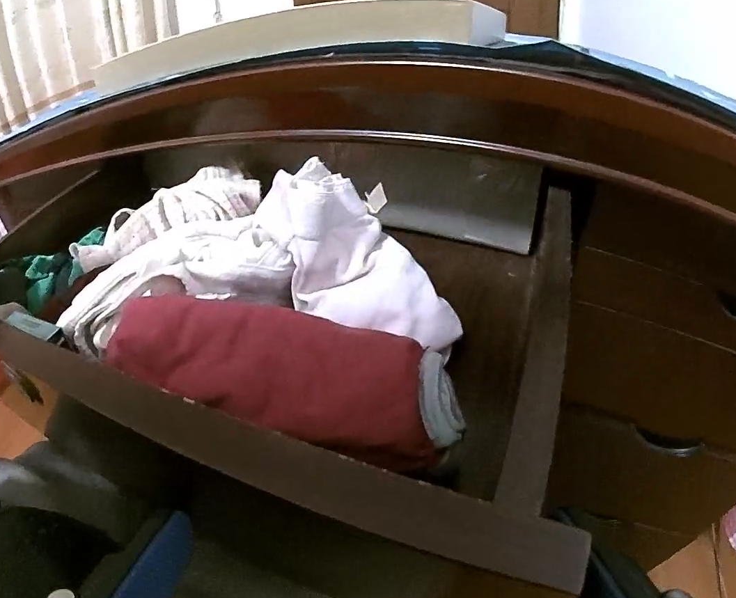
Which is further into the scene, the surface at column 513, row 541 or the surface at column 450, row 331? the surface at column 450, row 331
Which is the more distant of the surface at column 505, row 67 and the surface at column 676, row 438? the surface at column 676, row 438
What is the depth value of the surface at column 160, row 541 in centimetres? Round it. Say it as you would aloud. eight centimetres
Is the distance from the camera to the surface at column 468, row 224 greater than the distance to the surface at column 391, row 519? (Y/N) Y
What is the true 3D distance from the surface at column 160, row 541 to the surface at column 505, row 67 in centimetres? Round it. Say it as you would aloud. twenty-three centimetres
